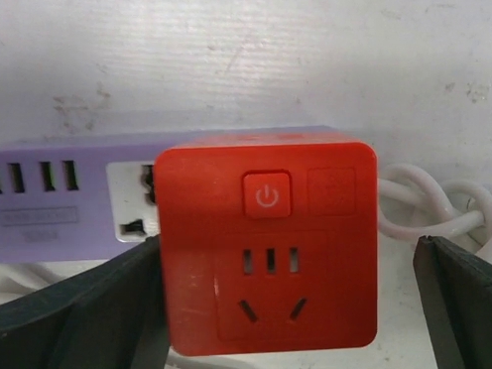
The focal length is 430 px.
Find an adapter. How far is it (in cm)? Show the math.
Location: (267, 195)
Edges: (162, 248), (376, 236)
Apparent size = sqrt((376 - 162)^2 + (248 - 236)^2) = 214 px
Actual size: about 5.8 cm
Distance = focal length * actual size / apparent size = 430 * 5.8 / 214 = 11.7 cm
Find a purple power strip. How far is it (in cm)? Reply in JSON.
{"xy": [39, 215], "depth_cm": 17.5}
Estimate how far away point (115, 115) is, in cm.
19.7
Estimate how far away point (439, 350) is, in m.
0.13
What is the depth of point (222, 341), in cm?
12.0
